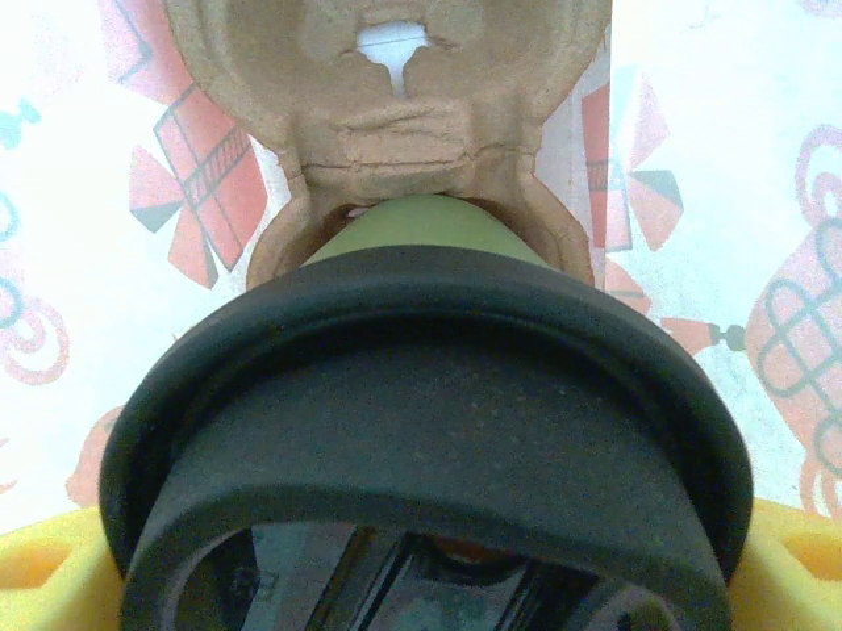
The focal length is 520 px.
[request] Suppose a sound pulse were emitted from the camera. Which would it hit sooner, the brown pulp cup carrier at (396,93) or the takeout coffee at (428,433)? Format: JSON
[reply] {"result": "the takeout coffee"}
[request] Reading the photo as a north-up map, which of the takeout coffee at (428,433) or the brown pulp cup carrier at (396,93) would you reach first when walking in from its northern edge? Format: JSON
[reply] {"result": "the brown pulp cup carrier"}
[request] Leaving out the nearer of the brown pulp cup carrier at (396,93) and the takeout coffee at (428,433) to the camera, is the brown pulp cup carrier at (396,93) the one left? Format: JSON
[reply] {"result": "yes"}
